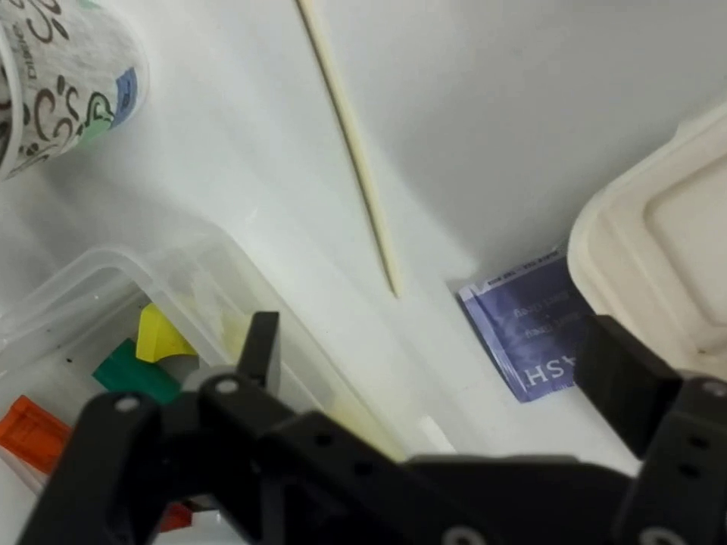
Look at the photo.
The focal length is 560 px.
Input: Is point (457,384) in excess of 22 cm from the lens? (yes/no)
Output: Yes.
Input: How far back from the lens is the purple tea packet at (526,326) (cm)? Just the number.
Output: 28.7
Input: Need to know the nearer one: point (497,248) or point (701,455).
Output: point (701,455)
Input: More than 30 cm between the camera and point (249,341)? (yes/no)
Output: No.
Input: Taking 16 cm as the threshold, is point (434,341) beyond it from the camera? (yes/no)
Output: Yes.
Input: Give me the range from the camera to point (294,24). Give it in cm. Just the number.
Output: 25.5
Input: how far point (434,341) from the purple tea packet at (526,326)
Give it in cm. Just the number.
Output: 4.7
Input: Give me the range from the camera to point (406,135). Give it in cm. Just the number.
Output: 26.6
